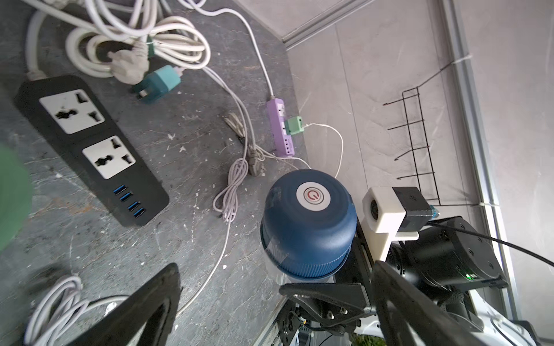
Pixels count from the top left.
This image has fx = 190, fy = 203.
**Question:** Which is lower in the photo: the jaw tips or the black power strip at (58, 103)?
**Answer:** In the photo, the jaw tips appear lower than the black power strip at (58, 103).

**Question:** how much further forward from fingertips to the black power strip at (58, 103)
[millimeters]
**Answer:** The black power strip at (58, 103): 121 millimeters.

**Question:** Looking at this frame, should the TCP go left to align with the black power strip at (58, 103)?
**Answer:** yes

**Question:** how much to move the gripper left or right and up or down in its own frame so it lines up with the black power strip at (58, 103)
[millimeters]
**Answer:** It's 201 millimeters left and 55 millimeters up.

